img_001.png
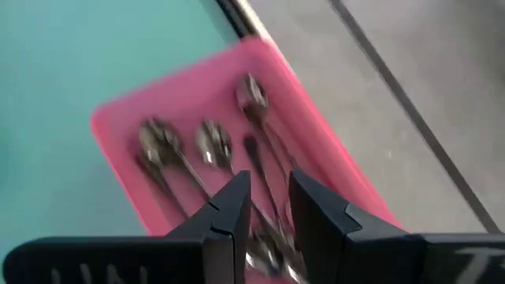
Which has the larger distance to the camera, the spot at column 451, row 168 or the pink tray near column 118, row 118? spot at column 451, row 168
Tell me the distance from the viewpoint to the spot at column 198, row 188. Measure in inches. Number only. 10.5
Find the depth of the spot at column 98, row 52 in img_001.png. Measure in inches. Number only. 11.6
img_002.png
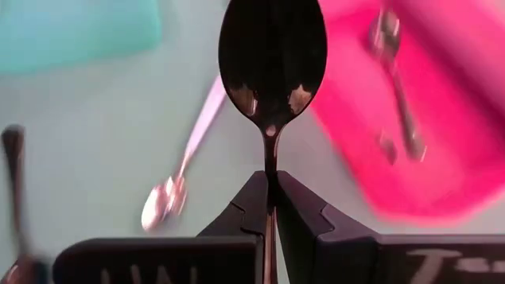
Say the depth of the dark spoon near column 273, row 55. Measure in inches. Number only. 3.7
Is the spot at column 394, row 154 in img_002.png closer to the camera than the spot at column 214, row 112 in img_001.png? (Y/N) Y
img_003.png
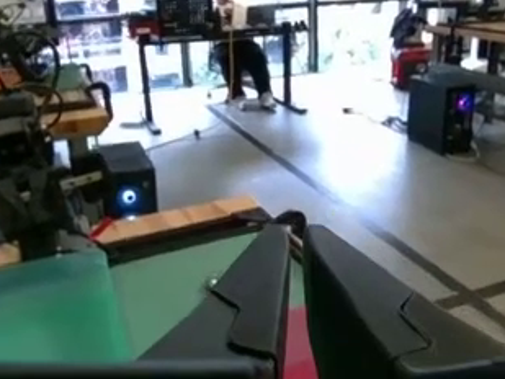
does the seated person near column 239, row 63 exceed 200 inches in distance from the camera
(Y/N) N
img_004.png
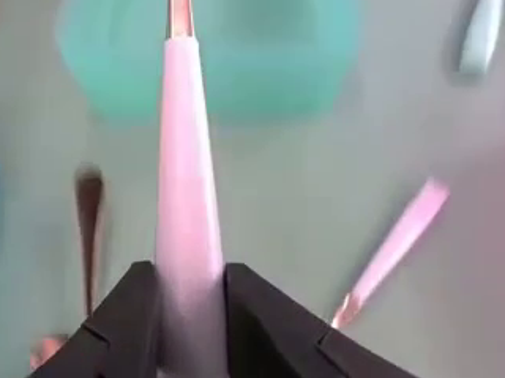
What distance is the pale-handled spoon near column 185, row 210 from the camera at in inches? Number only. 4.0
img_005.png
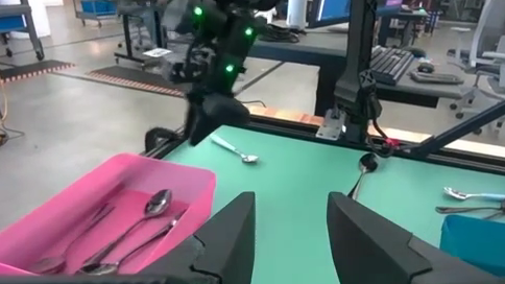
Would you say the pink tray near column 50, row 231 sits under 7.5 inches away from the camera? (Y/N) N
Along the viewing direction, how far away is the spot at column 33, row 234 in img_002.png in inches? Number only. 8.0
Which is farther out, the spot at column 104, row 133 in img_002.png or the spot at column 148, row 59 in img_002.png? spot at column 148, row 59 in img_002.png
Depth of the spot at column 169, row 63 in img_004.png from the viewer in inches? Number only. 4.5
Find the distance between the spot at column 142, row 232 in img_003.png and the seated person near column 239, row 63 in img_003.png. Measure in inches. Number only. 95.5
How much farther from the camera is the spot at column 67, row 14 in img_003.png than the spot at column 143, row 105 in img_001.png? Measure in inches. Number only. 102.6
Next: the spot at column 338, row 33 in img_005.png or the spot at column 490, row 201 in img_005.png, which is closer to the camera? spot at column 490, row 201 in img_005.png
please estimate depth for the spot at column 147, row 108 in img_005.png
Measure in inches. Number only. 132.3
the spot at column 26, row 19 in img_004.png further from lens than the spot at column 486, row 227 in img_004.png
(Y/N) Y
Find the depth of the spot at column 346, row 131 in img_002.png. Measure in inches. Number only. 9.7
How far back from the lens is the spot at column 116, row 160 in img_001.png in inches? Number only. 8.3
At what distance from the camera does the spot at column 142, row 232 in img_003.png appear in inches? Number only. 30.6
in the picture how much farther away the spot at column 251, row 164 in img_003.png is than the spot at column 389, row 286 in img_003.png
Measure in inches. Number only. 107.1
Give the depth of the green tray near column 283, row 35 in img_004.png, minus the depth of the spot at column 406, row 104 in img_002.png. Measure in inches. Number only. 5.8
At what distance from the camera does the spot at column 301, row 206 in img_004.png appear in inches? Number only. 13.0
